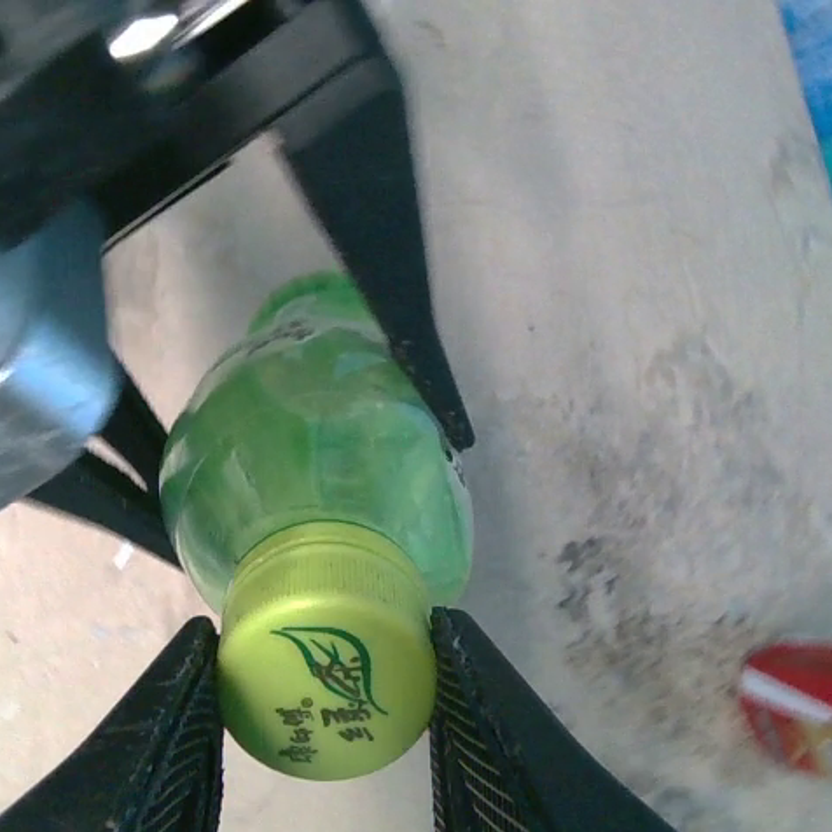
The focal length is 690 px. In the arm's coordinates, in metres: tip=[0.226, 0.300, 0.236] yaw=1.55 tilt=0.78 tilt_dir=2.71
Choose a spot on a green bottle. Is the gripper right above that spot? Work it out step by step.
Green bottle: pixel (318, 462)
Spot straight below the gripper: (328, 648)
Offset right in the picture ≈ 0.003 m
Offset up in the picture ≈ 0.028 m
Picture right, in the arm's axes = (cos(yaw), sin(yaw)) = (cos(1.55), sin(1.55)) = (0.021, 1.000)
Picture up, in the arm's axes = (-sin(yaw), cos(yaw)) = (-1.000, 0.021)
Move = offset right * picture right + offset up * picture up = 0.003 * (0.021, 1.000) + 0.028 * (-1.000, 0.021) = (-0.028, 0.004) m
New position = tip + move = (0.226, 0.300) + (-0.028, 0.004) = (0.198, 0.304) m
Length of the move = sqrt((-0.028)^2 + 0.004^2) = 0.028 m
Lined up (within 0.02 m)? 0.028 >= 0.02, so no
